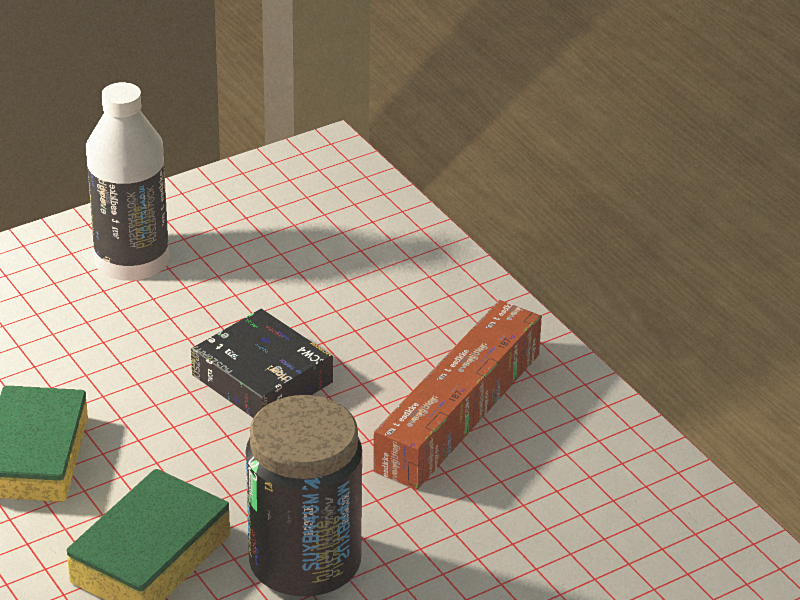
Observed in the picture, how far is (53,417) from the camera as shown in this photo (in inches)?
68.99

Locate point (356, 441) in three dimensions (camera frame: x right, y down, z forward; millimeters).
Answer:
(-29, 95, 1597)

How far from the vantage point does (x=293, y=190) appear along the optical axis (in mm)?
2034

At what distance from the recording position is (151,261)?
192.6 cm

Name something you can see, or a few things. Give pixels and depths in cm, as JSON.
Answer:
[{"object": "bottle", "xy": [127, 189], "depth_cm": 187.5}]

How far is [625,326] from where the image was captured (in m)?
3.403

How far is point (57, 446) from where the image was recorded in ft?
5.666

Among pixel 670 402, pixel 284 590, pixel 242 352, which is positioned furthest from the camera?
pixel 670 402

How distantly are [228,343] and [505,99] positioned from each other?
2.097 metres

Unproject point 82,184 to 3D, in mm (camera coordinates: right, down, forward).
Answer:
(-313, -114, 2346)

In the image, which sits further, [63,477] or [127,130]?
[127,130]

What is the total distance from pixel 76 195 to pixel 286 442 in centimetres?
82.4

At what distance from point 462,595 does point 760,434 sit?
5.351 ft

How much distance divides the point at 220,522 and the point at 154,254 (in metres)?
0.324

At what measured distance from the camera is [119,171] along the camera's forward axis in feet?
6.115

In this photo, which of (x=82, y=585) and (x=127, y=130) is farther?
(x=127, y=130)

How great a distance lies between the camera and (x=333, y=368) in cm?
184.6

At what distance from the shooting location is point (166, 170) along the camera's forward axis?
94.28 inches
